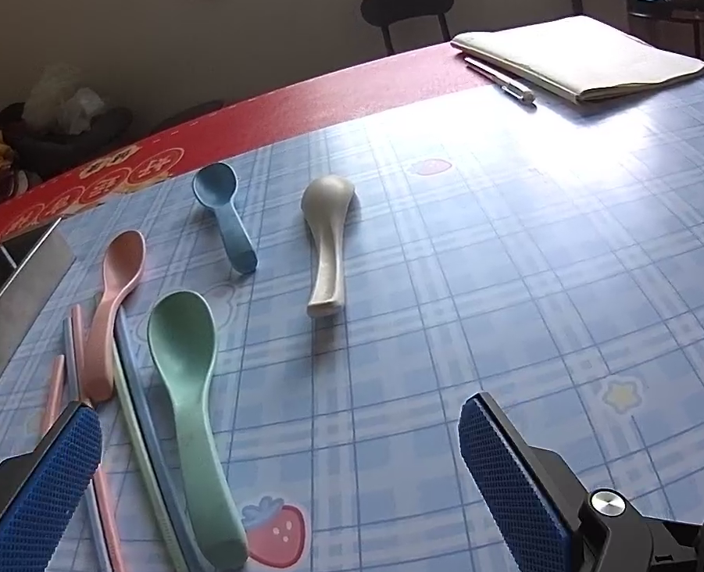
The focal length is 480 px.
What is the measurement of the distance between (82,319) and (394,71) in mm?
432

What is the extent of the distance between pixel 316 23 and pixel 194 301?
1161 mm

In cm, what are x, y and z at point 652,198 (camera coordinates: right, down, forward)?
(17.3, -4.8, 23.3)

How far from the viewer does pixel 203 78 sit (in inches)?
47.53

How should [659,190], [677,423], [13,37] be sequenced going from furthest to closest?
[13,37], [659,190], [677,423]

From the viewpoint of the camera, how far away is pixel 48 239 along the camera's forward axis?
334 millimetres

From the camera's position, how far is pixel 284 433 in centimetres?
18.6

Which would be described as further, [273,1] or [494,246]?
[273,1]

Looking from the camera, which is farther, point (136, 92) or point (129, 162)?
point (136, 92)

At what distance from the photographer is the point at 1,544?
55mm

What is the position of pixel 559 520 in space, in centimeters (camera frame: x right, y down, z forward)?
(3.6, 3.8, 6.8)

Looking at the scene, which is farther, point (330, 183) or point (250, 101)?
point (250, 101)

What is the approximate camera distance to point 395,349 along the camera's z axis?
206mm

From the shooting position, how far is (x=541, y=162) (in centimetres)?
29.1

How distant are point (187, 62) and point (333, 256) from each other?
3.864 ft

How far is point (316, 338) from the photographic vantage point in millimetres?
223

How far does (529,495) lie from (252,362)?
165mm

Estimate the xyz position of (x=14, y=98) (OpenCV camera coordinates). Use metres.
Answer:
(-1.011, -0.585, 1.133)

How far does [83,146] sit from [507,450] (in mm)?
1209

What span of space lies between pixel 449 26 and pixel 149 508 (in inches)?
53.08

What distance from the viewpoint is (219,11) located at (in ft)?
3.635

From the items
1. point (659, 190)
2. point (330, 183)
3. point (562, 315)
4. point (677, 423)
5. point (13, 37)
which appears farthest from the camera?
point (13, 37)

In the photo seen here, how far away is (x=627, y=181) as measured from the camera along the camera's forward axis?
0.821 feet
